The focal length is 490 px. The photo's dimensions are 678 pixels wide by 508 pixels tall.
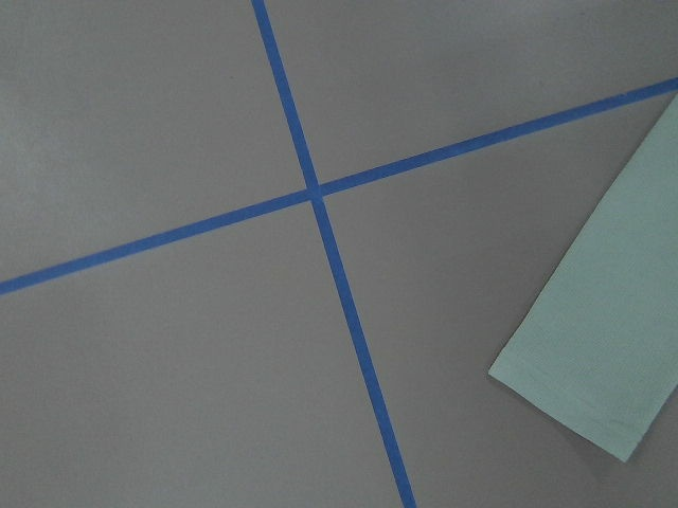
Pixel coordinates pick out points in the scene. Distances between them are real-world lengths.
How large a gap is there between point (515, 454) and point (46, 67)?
500mm

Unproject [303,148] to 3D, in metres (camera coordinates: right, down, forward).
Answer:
(-0.030, -0.089, 0.407)

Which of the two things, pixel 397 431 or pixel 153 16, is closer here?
pixel 397 431

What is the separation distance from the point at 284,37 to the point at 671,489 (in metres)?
0.475

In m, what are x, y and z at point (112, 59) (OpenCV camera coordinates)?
(-0.192, -0.167, 0.417)

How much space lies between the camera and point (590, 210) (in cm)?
39.7

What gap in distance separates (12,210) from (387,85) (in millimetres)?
329

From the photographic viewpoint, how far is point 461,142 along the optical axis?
15.93 inches

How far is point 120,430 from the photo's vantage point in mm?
391

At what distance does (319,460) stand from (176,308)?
166 mm

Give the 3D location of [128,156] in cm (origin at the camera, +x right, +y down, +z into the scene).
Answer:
(-17.5, -8.4, 41.0)

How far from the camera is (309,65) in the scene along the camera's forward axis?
41.3 centimetres

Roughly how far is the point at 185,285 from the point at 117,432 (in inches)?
5.05

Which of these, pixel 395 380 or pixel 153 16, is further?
pixel 153 16

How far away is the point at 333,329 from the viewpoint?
15.50 inches

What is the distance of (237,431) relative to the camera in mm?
389

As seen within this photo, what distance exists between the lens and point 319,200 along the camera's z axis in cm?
40.3

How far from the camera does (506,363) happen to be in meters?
0.387

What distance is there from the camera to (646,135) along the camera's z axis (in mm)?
401

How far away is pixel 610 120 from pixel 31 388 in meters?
0.519
